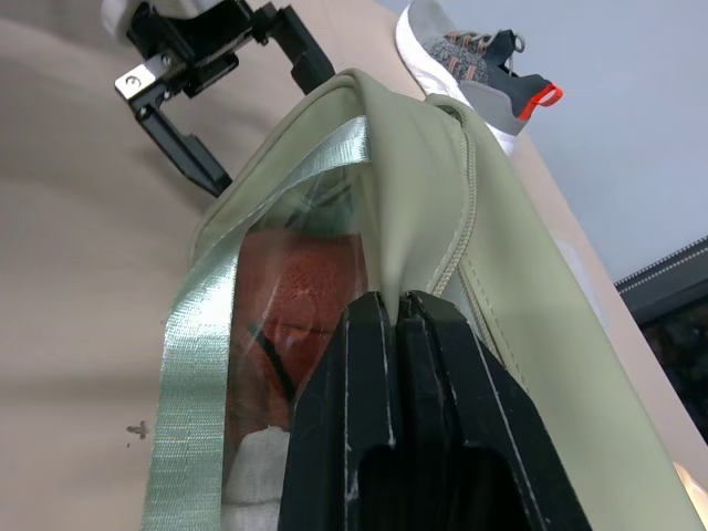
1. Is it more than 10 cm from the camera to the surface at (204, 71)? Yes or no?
Yes
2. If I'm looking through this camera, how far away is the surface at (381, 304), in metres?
Its depth is about 0.090 m.
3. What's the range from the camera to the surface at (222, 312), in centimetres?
The surface at (222, 312) sits about 13.1 cm away.
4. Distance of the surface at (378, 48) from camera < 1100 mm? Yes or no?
Yes
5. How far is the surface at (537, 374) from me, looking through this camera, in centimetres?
The camera is 11.1 cm from the surface at (537, 374).
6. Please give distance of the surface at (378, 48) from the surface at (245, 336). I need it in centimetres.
About 52.8 cm.
